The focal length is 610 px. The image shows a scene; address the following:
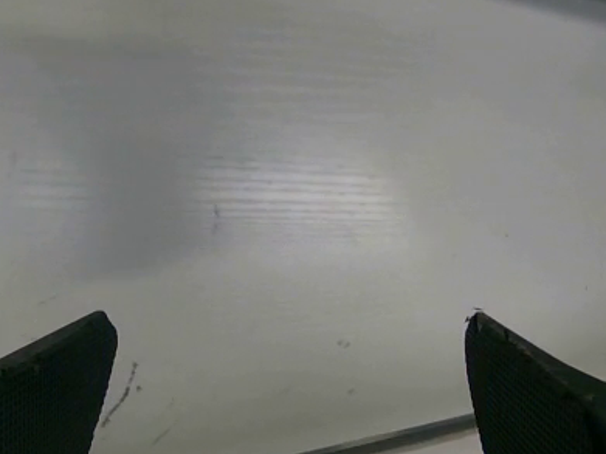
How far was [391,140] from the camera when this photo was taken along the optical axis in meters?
0.296

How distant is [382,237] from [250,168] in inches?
3.52

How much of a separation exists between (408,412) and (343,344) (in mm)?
96

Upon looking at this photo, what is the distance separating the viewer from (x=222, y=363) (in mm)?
314

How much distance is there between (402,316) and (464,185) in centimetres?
8.5

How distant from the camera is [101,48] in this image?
0.729 ft

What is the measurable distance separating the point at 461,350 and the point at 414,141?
0.164m

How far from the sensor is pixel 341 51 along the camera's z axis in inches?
10.40

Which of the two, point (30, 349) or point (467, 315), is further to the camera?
point (467, 315)

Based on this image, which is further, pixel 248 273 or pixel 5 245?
pixel 248 273

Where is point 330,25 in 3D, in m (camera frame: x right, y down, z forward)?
(0.012, -0.084, 0.257)

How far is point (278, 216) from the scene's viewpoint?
0.288 metres

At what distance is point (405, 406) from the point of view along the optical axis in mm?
400

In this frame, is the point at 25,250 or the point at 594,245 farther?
the point at 594,245

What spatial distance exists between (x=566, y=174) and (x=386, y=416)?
189 mm

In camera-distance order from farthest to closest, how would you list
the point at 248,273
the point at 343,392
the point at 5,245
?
the point at 343,392, the point at 248,273, the point at 5,245

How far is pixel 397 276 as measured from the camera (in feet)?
1.115

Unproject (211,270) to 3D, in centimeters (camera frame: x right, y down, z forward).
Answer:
(-4.3, 2.0, 28.5)

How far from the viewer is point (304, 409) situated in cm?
35.7

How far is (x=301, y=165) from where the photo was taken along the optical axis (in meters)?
0.281

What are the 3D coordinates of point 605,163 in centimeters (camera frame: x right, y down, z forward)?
(18.8, -3.9, 37.6)

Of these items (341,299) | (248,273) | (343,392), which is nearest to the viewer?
(248,273)

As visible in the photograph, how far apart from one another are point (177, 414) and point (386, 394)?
0.138 meters
